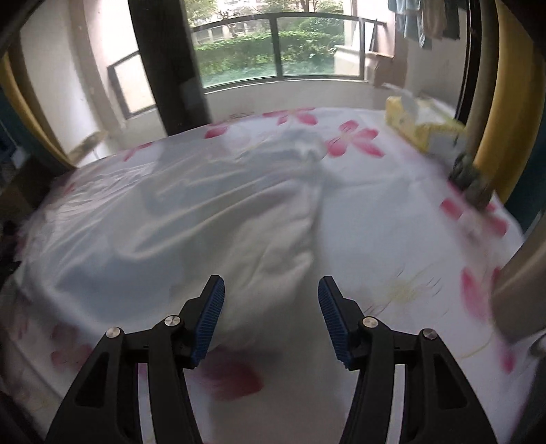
Comparing the balcony railing located at (273,46) with the yellow tissue pack located at (417,126), the object at greater depth is the balcony railing.
Of the two, pixel (121,244) and pixel (412,144), the one nearest the camera is pixel (121,244).
The Euclidean distance from pixel (412,144) to the balcony railing located at (273,46) measures 1.693 meters.
The real-world distance between the yellow tissue pack located at (417,126) and pixel (446,281) is approximately 0.194 meters.
In camera coordinates, pixel (407,101) has a depth of 0.219 meters.
The range from the camera to pixel (307,333) is 0.118 meters.
Pixel (149,181) is at a depth of 0.265 meters.
